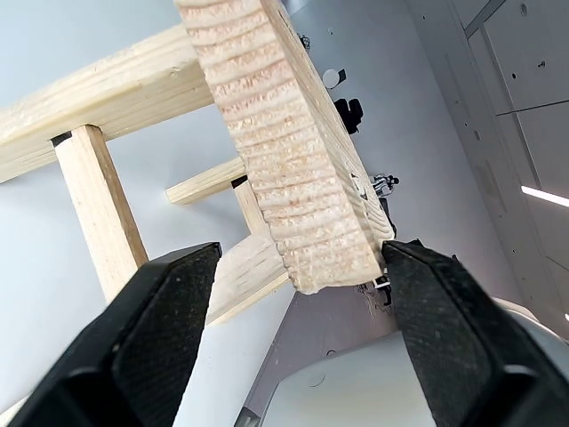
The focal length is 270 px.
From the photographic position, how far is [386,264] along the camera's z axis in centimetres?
8.9

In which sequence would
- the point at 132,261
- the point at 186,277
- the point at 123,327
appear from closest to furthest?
the point at 123,327 < the point at 186,277 < the point at 132,261

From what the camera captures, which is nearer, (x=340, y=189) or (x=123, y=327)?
(x=123, y=327)

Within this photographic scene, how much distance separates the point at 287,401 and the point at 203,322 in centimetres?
23.8

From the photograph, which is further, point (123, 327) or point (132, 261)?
point (132, 261)

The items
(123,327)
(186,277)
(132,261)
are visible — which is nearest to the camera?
(123,327)

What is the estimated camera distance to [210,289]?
94 millimetres

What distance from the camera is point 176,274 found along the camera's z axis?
0.07 m

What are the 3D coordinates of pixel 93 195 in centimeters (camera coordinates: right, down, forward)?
(-9.6, -1.7, 13.1)

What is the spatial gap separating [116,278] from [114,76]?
9.6cm

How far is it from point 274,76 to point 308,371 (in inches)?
11.80

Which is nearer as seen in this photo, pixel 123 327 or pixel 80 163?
pixel 123 327

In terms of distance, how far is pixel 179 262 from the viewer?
0.245 feet

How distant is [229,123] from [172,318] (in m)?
0.06

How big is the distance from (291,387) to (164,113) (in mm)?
283

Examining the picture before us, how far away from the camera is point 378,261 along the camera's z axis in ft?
0.29

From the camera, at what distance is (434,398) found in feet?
0.23

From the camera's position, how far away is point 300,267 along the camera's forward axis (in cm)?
9.3

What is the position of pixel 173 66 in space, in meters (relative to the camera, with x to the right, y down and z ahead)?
(-0.054, -0.076, 0.124)

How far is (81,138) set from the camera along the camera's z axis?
132mm

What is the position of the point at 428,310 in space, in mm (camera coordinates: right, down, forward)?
(35, 20, 69)

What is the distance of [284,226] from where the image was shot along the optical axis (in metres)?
0.09

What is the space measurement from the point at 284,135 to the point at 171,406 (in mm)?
82
